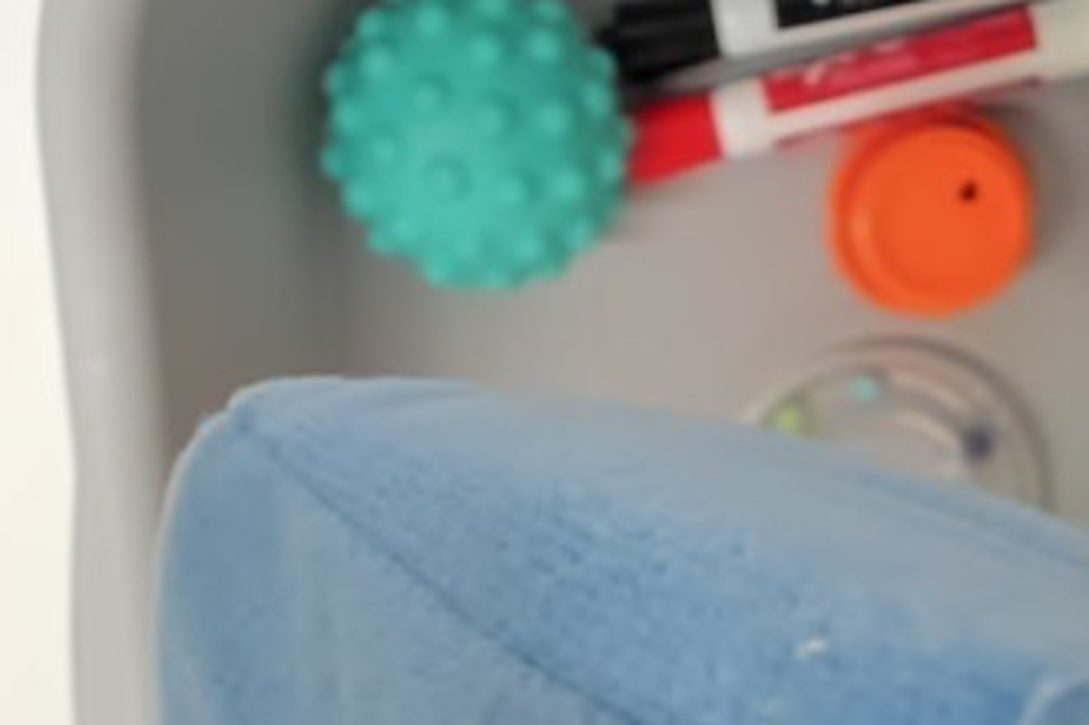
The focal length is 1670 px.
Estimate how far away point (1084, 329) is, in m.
0.423
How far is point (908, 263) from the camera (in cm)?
38.8
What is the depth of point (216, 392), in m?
0.342
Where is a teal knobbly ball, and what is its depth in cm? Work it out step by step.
Pixel: (478, 130)
Endpoints: (329, 129), (630, 129)
Span in the image = 630 - 329 = 301 px
True span ≈ 6.5 cm
Depth = focal length * true span / span in the image = 1670 * 6.5 / 301 = 36.1 cm
